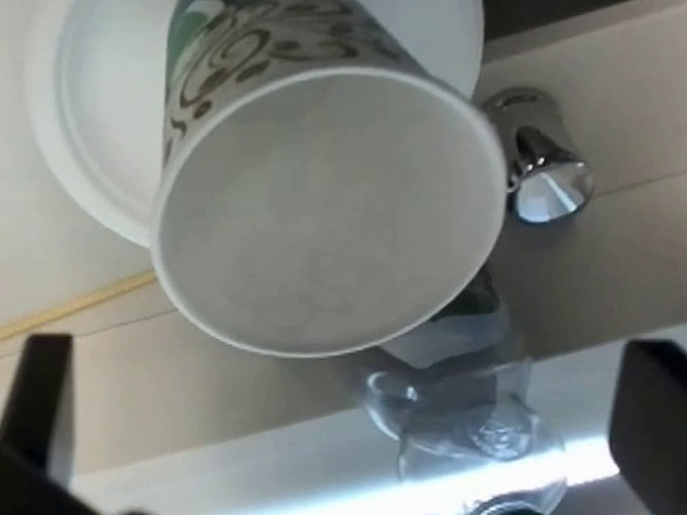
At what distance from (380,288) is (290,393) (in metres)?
0.23

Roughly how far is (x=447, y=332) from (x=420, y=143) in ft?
0.63

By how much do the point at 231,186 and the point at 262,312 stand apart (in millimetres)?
38

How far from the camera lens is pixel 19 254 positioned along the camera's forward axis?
20.02 inches

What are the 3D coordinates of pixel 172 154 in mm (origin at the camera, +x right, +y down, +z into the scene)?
(-42, -25, 241)

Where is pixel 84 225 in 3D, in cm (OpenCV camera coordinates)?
(-13.2, -1.7, 50.3)

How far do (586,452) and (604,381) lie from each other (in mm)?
45

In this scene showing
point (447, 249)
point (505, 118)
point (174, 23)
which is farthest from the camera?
point (505, 118)

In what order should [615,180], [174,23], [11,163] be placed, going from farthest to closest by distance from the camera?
1. [615,180]
2. [11,163]
3. [174,23]

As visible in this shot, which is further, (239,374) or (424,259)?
(239,374)

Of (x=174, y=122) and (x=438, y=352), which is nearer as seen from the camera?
(x=174, y=122)

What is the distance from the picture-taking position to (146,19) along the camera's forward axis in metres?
0.32

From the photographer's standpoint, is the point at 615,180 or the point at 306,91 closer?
the point at 306,91

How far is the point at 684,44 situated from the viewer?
20.63 inches

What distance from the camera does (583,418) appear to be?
1.703ft

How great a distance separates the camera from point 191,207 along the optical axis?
249 millimetres

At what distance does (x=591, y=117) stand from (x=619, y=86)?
1.9cm

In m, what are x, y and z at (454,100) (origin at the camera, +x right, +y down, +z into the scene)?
(0.024, -0.036, 0.240)

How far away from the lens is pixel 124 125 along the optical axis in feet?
1.11

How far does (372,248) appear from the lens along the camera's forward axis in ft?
0.89

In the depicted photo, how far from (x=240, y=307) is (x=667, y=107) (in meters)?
0.34

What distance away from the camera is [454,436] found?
1.330ft

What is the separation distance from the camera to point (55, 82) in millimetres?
317
